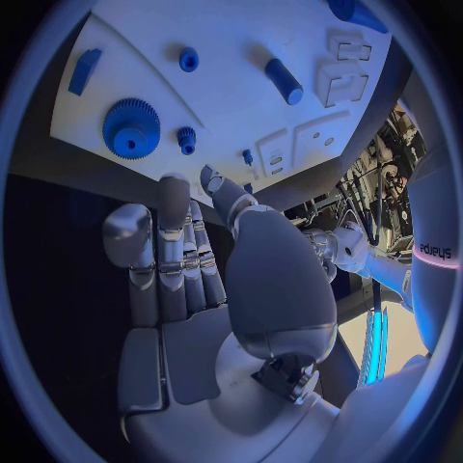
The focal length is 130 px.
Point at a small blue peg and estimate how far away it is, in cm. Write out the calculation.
Pixel: (185, 140)
Edges: (186, 126), (186, 154)
Size in pixels = 154 - 126 = 28 px
Actual size ~ 2.7 cm
Distance from the camera = focal length * actual size / size in pixels = 130 * 2.7 / 28 = 12.5 cm
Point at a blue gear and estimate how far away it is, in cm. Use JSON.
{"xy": [131, 128], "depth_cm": 8.1}
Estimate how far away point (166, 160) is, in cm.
15.7
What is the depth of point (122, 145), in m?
0.089
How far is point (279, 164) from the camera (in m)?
0.234
